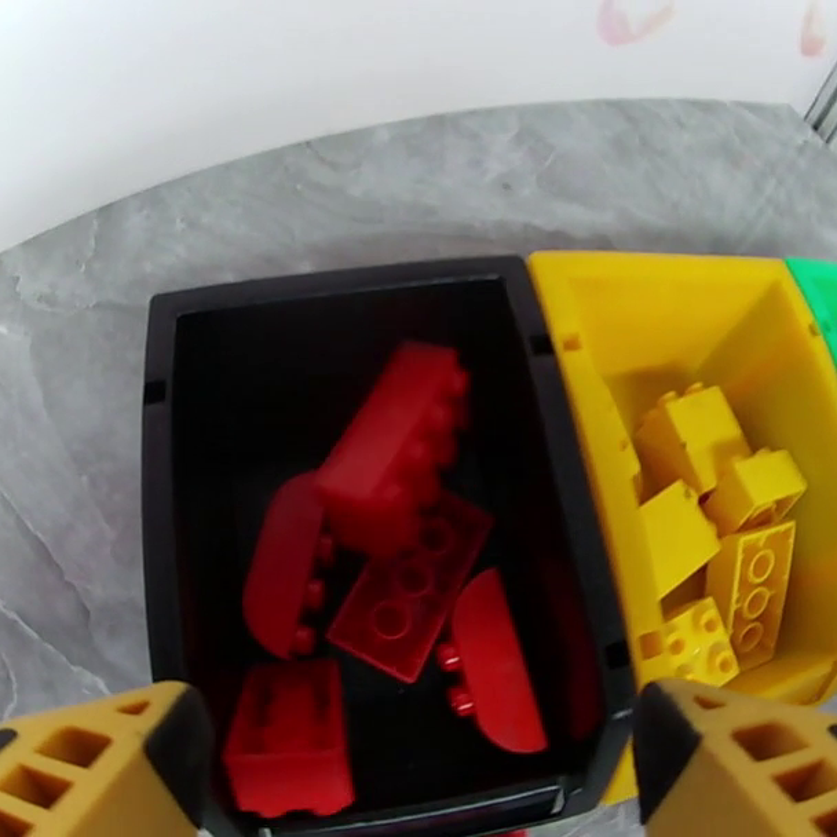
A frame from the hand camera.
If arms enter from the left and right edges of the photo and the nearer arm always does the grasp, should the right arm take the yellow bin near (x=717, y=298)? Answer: Yes
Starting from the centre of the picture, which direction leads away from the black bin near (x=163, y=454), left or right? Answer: Right
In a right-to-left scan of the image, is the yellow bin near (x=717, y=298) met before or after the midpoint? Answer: Before
